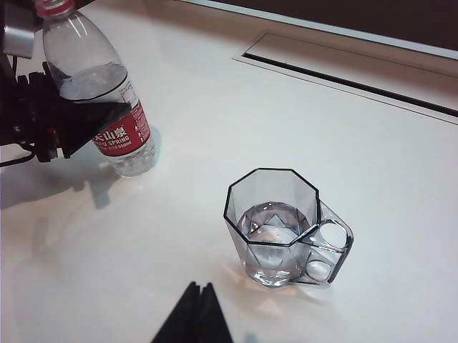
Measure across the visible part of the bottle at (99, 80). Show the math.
Physical span ~ 6.6 cm
Opposite edges: (67, 99), (124, 66)
Apparent span = sqrt((124 - 67)**2 + (99 - 66)**2) = 66 px
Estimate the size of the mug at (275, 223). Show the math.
Physical span ~ 12.9 cm
Opposite edges: (239, 179), (325, 284)
Apparent span = sqrt((325 - 239)**2 + (284 - 179)**2) = 136 px
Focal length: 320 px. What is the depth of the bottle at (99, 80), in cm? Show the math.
Depth = focal length * physical span / apparent span = 320 * 6.6 / 66 = 32.0 cm
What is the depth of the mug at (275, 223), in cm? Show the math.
Depth = focal length * physical span / apparent span = 320 * 12.9 / 136 = 30.4 cm
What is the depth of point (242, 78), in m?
0.570
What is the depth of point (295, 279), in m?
0.316
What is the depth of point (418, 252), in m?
0.335
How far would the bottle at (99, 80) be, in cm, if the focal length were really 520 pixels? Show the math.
Depth = focal length * physical span / apparent span = 520 * 6.6 / 66 = 52.0 cm
